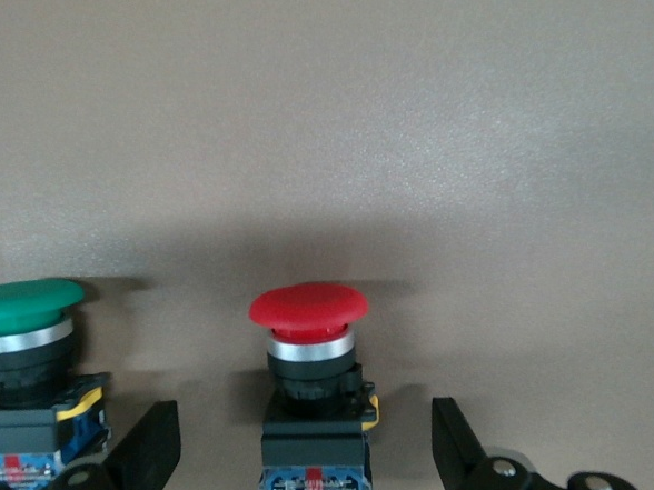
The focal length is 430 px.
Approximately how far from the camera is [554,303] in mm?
157

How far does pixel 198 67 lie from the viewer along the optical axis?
158 mm

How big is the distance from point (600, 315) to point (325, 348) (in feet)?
0.34

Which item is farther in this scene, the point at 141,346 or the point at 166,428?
the point at 141,346

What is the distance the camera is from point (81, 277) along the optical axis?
0.17 metres

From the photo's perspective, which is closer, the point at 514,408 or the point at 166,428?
the point at 166,428

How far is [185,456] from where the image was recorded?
0.562 ft

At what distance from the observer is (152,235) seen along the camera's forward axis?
164mm

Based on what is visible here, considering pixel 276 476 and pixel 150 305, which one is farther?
pixel 150 305

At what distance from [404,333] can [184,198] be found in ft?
0.32

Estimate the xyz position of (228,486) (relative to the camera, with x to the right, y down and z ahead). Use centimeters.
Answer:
(-4.0, 9.7, 17.1)

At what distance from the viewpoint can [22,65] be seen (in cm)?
16.2

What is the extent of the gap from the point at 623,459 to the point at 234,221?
0.17m

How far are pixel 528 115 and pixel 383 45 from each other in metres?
0.06

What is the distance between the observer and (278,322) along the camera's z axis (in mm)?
136

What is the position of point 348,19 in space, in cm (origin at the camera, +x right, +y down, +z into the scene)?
(0.8, -8.0, 15.3)

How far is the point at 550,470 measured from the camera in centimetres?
16.2

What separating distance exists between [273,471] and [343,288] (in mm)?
65

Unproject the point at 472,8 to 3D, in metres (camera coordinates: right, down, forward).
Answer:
(0.051, -0.083, 0.150)

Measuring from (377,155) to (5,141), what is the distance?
0.14m

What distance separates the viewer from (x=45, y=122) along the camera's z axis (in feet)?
0.54
